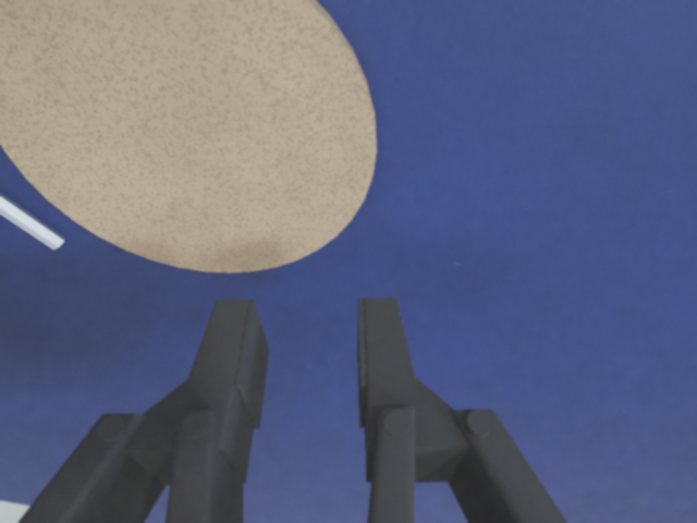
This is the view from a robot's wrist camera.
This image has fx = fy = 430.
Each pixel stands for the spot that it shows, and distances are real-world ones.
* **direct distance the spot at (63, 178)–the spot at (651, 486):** 17.1 in
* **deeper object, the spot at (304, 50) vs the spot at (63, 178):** the spot at (63, 178)
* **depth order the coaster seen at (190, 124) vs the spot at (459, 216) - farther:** the spot at (459, 216)
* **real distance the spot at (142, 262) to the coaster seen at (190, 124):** 2.4 in
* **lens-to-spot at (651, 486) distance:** 13.4 in
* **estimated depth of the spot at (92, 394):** 8.7 in
